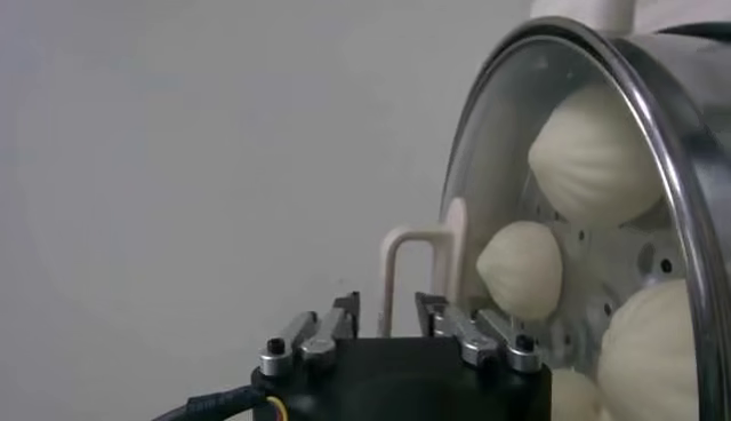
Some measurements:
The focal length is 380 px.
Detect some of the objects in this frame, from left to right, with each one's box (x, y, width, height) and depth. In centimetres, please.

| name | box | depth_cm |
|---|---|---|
| white steamed bun | [476, 221, 86, 99] | 27.6 |
| white steamed bun | [528, 86, 134, 141] | 18.8 |

